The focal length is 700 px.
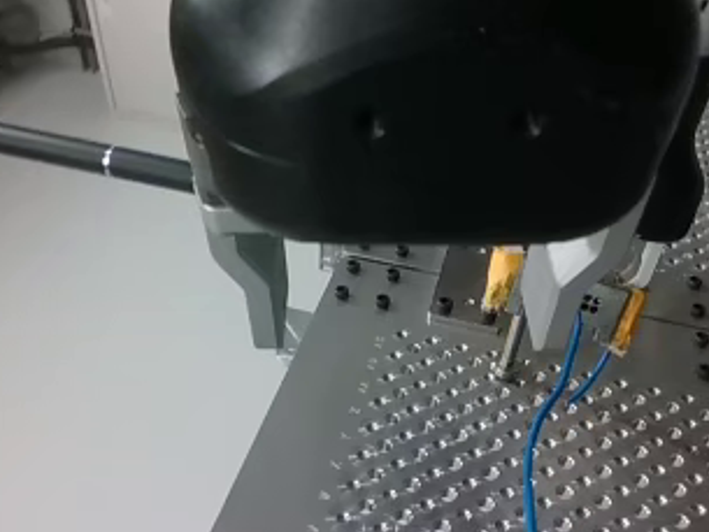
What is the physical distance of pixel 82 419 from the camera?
1296 mm

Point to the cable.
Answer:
(542, 417)

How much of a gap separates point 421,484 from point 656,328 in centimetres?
21.3

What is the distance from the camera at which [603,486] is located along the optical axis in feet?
1.259

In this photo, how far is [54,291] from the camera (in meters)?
1.536

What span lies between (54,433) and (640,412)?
112.7cm

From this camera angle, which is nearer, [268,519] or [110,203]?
[268,519]

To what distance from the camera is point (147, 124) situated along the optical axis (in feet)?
6.628

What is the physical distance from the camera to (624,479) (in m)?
0.388

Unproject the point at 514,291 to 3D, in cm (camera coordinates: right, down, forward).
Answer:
(6.9, 1.1, 30.5)

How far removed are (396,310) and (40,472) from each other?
97.6 cm

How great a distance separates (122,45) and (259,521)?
1.785 meters

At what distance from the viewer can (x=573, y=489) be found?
1.254 ft

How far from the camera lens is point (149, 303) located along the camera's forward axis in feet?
4.985

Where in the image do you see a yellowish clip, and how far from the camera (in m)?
(503, 282), 0.307 m

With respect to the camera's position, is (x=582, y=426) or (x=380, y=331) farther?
(x=380, y=331)

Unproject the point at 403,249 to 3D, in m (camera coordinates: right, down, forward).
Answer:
(0.037, -0.012, 0.533)

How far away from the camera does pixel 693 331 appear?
48.4cm

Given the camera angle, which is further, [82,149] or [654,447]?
[82,149]
